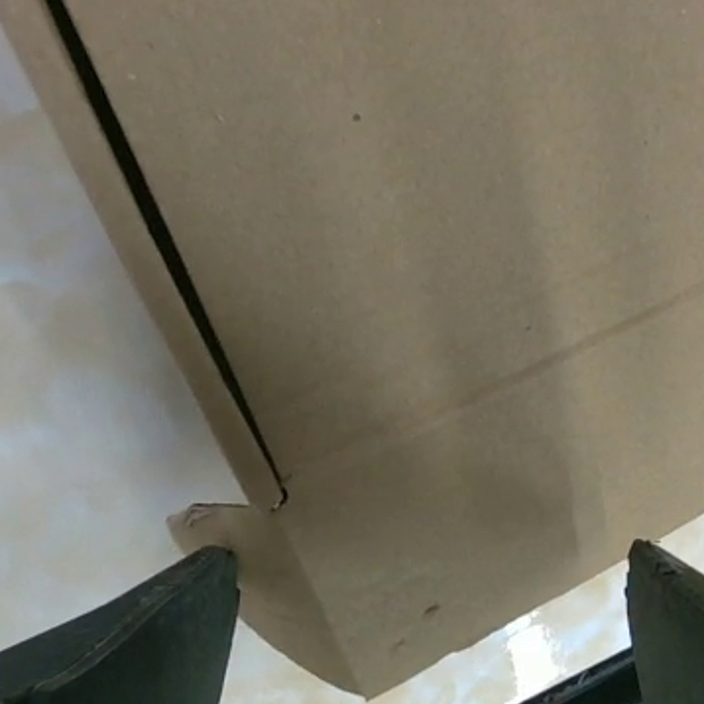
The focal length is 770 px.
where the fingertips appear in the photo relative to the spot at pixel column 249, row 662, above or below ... above
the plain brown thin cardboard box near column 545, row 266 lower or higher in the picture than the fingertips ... higher
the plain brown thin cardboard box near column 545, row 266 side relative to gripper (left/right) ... right
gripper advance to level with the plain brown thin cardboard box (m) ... 0.033
